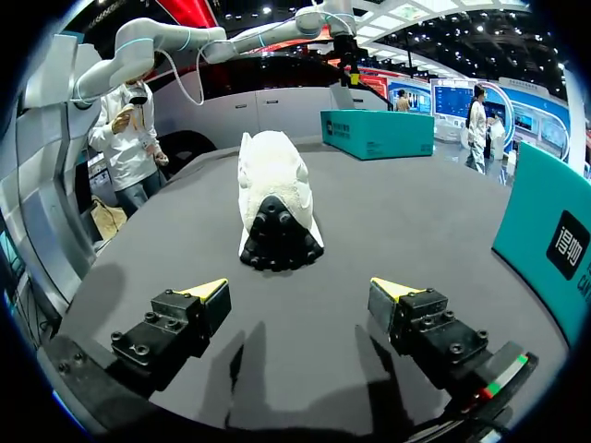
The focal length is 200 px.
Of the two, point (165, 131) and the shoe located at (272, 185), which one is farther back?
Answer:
point (165, 131)
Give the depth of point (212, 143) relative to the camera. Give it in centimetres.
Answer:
241.1
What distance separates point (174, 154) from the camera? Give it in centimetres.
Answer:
230.0
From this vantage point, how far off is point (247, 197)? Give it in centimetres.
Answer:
17.0
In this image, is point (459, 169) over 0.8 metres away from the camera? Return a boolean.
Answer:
False
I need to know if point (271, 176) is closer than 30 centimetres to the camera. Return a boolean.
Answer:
True
